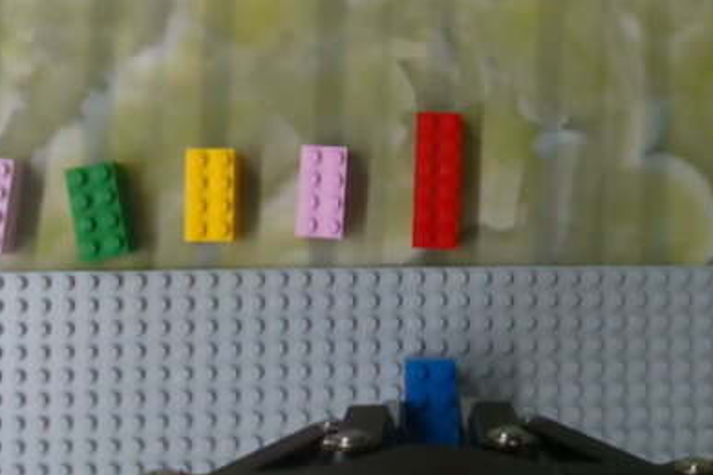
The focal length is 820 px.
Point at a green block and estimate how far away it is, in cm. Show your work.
Position in the image: (94, 179)
Edges: (91, 167), (107, 258)
Apparent size = √((107 − 91)² + (258 − 167)²) = 92 px
Real size ≈ 3.1 cm
Distance = focal length × real size / apparent size = 820 × 3.1 / 92 = 27.6 cm
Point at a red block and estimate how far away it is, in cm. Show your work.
Position in the image: (437, 125)
Edges: (436, 248), (439, 114)
Apparent size = √((439 − 436)² + (248 − 114)²) = 134 px
Real size ≈ 4.7 cm
Distance = focal length × real size / apparent size = 820 × 4.7 / 134 = 28.8 cm
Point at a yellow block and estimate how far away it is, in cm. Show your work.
Position in the image: (211, 165)
Edges: (211, 148), (211, 242)
Apparent size = 242 − 148 = 94 px
Real size ≈ 3.2 cm
Distance = focal length × real size / apparent size = 820 × 3.2 / 94 = 27.9 cm
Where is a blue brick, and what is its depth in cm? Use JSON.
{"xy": [430, 375], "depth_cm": 23.7}
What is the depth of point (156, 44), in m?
0.293
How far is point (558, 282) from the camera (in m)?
0.295
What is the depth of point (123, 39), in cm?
29.3
